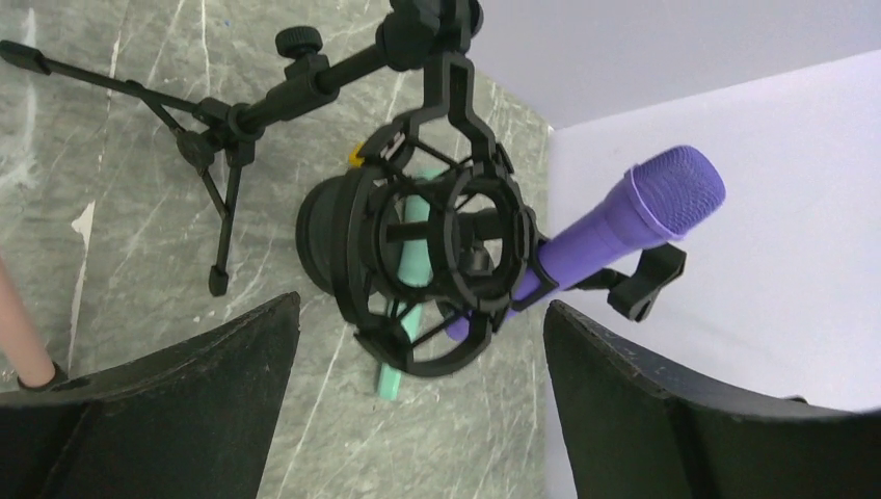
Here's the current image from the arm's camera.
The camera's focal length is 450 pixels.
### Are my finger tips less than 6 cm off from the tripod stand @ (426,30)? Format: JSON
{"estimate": false}

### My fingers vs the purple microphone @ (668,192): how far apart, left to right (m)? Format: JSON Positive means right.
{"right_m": 0.127}

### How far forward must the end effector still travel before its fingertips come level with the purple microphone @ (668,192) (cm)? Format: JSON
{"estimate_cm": 9.4}

